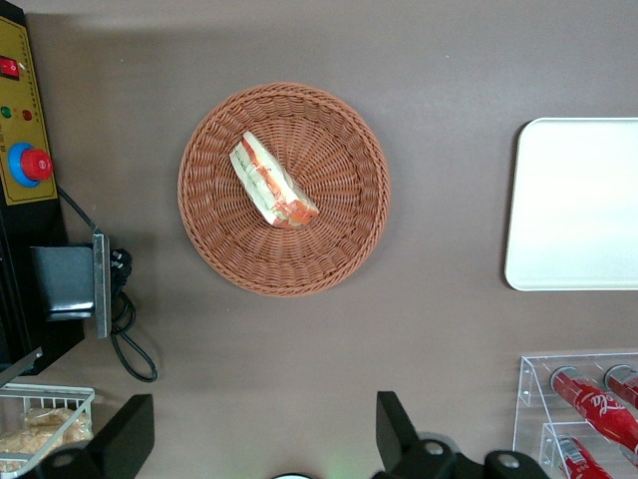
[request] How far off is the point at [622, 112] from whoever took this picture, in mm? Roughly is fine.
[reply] 569mm
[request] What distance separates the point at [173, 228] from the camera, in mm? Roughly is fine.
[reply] 600mm
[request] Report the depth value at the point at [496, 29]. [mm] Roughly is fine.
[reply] 545mm
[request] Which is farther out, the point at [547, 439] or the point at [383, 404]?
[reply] the point at [547, 439]
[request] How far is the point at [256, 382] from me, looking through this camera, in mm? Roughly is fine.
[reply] 657mm
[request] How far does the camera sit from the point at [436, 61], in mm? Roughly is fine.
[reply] 553mm
